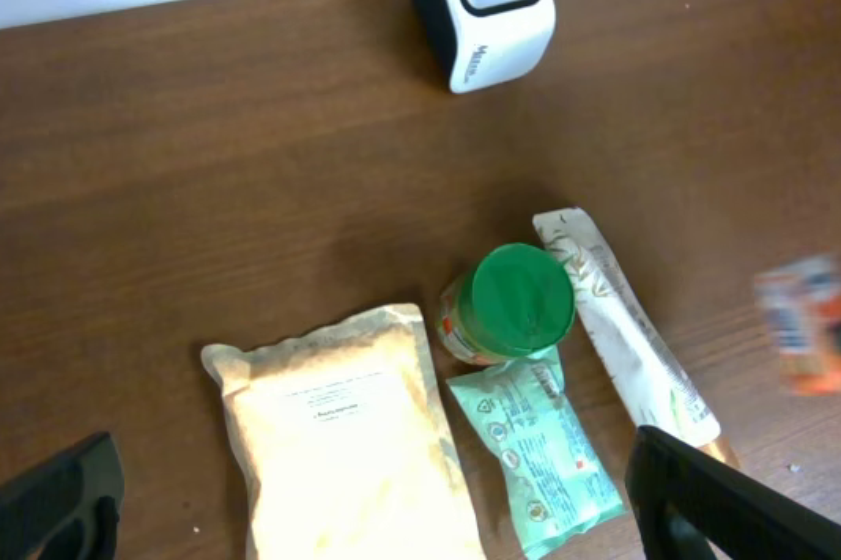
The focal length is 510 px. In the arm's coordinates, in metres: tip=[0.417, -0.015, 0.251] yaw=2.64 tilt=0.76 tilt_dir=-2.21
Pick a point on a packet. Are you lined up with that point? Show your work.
Packet: pixel (336, 419)
Where the gripper would land if lowered vertically: (323, 440)
Gap right in the image ≈ 0.008 m
Gap up in the image ≈ 0.013 m
Image right, in the arm's axes = (cos(yaw), sin(yaw)) = (cos(2.64), sin(2.64)) = (-0.877, 0.481)
Image up, in the arm's axes = (-sin(yaw), cos(yaw)) = (-0.481, -0.877)
Move = gap right × image right + gap up × image up = 0.008 × (-0.877, 0.481) + 0.013 × (-0.481, -0.877) = (-0.013, -0.008) m
New position = tip + move = (0.417, -0.015) + (-0.013, -0.008) = (0.404, -0.023) m
Distance to move = √((-0.013)² + (-0.008)²) = 0.015 m
Lined up (within 0.02 m)? 0.015 < 0.02, so yes
